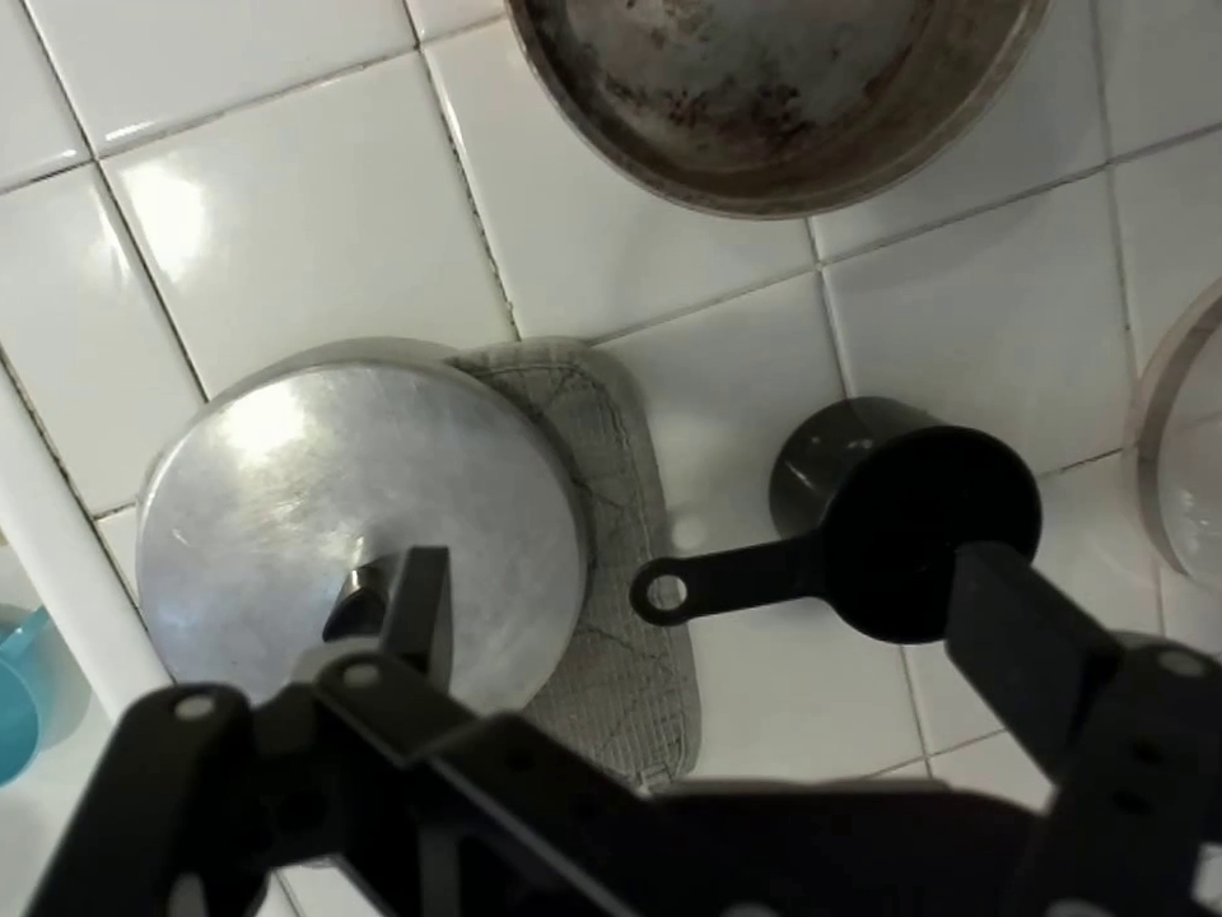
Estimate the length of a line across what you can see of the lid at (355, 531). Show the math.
Actual size ≈ 14.7 cm
Endpoints: (138, 523), (585, 541)
Apparent size = √((585 - 138)² + (541 - 523)²) = 447 px
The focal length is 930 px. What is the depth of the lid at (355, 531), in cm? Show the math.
Depth = focal length × actual size / apparent size = 930 × 14.7 / 447 = 30.6 cm
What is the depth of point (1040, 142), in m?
0.330
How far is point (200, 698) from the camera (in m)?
0.108
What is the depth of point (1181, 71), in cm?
32.7
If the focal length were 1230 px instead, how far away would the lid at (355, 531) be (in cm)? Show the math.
Depth = focal length × actual size / apparent size = 1230 × 14.7 / 447 = 40.4 cm
